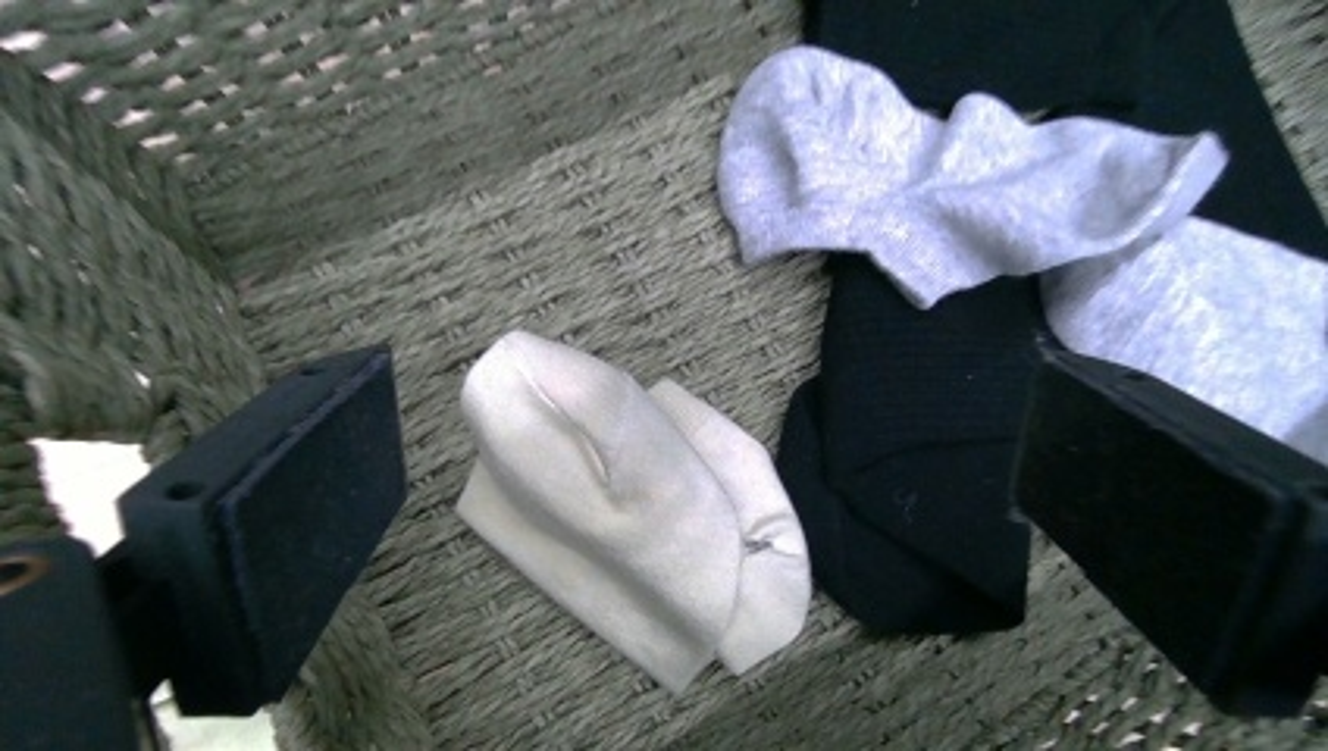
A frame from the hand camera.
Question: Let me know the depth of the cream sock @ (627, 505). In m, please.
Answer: Roughly 0.157 metres

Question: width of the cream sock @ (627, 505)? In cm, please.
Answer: Roughly 6.7 centimetres

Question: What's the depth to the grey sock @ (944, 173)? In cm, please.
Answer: Roughly 19.4 centimetres

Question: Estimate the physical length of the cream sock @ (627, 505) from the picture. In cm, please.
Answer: Roughly 10.4 centimetres

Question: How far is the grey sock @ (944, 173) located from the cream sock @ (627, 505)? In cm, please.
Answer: Roughly 13.0 centimetres

